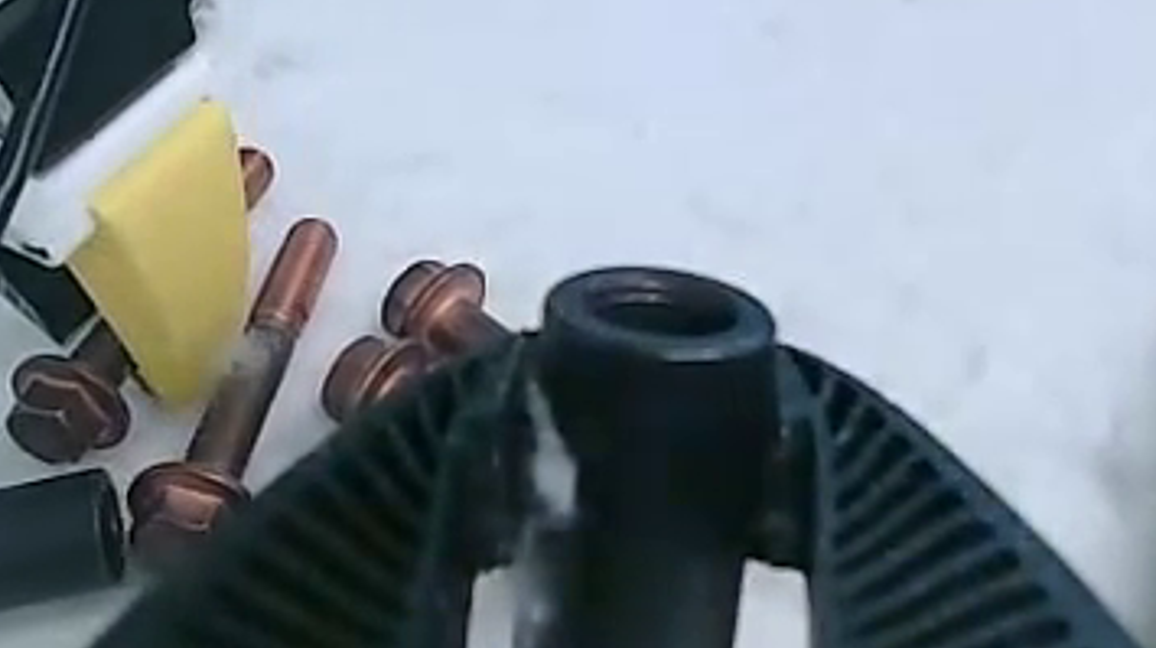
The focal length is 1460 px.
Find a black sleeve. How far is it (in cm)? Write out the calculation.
Pixel: (643, 512)
Edge pixels: (532, 506), (766, 524)
Apparent size = sqrt((766 - 532)**2 + (524 - 506)**2) = 235 px
Actual size ~ 2.0 cm
Distance from the camera = focal length * actual size / apparent size = 1460 * 2.0 / 235 = 12.4 cm
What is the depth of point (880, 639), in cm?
9.5
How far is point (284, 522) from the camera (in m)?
0.104
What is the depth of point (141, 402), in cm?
25.1
